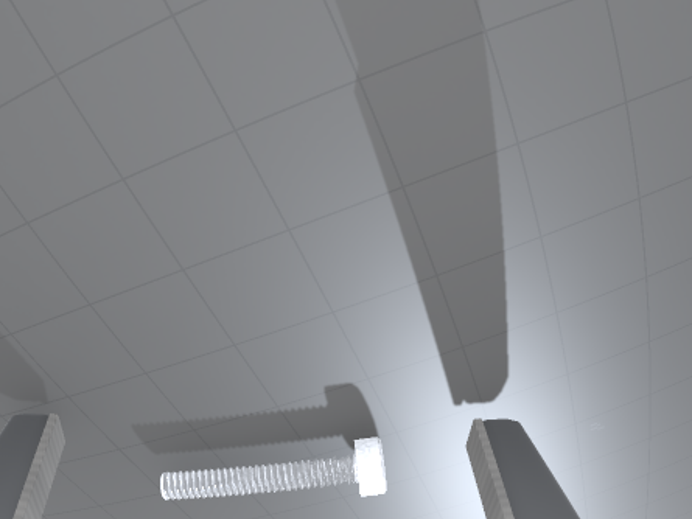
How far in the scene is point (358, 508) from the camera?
0.394 ft

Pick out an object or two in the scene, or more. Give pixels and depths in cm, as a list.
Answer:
- bolt (283,476): 10.2 cm

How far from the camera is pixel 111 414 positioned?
0.321 ft

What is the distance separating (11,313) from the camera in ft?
0.275

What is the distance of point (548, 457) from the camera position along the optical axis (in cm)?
11.6

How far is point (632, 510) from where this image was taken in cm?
13.6

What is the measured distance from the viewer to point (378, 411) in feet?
0.335

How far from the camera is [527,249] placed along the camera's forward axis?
8.5cm

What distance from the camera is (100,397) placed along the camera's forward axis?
95mm
